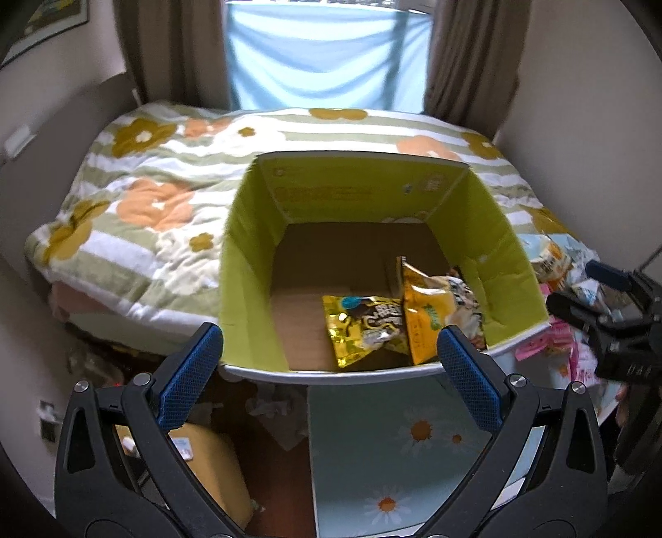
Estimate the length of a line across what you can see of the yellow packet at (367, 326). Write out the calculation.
Actual span ~ 7.6 cm
Edge pixels: (328, 332), (402, 321)
Span in pixels = sqrt((402 - 328)**2 + (332 - 321)**2) = 75 px
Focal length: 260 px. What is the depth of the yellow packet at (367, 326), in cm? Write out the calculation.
Distance from the camera = focal length * actual span / span in pixels = 260 * 7.6 / 75 = 26.3 cm
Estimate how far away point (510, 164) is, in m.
0.88
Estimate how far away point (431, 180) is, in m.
0.29
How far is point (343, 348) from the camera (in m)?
0.24
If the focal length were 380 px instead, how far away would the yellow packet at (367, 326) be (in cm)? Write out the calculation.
Distance from the camera = focal length * actual span / span in pixels = 380 * 7.6 / 75 = 38.5 cm
